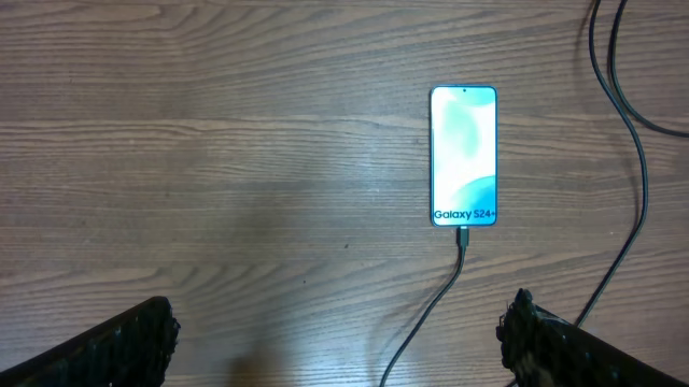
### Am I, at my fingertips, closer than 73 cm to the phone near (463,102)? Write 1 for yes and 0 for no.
1

